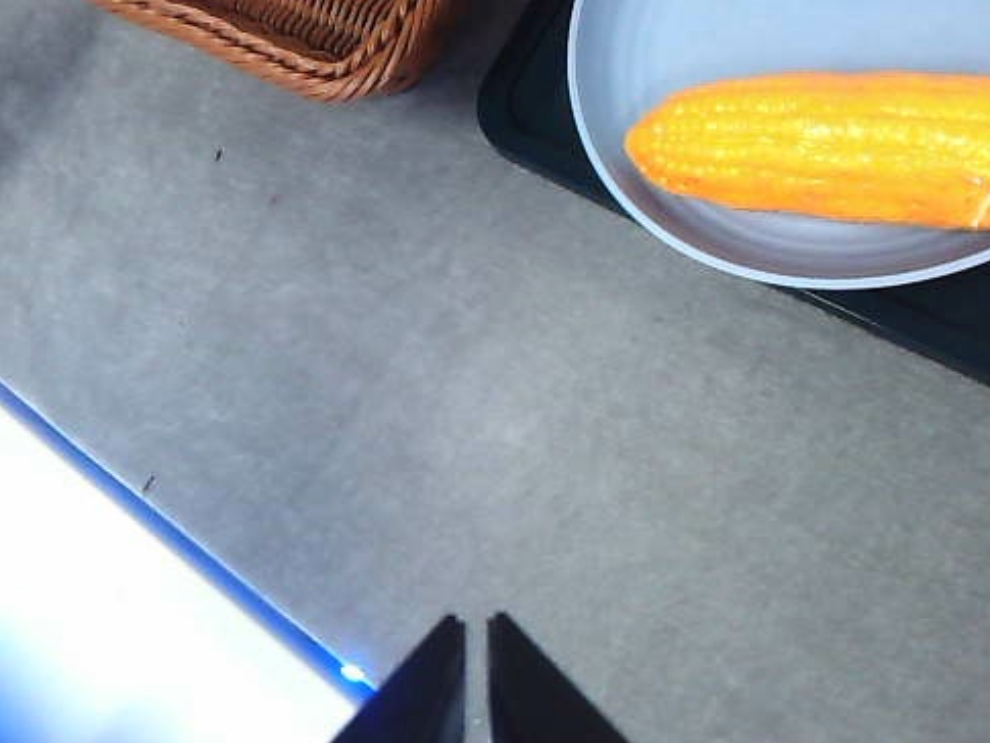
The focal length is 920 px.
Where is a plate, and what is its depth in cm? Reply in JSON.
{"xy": [674, 9], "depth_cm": 35.7}
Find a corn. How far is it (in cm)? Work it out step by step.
Pixel: (948, 152)
Endpoints: (852, 220), (860, 75)
Apparent span = √((860 - 852)² + (220 - 75)²) = 145 px
Actual span ≈ 4.4 cm
Distance from the camera = focal length × actual span / apparent span = 920 × 4.4 / 145 = 27.9 cm
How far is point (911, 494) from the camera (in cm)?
29.7
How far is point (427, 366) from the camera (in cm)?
37.5
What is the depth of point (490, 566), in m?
0.35
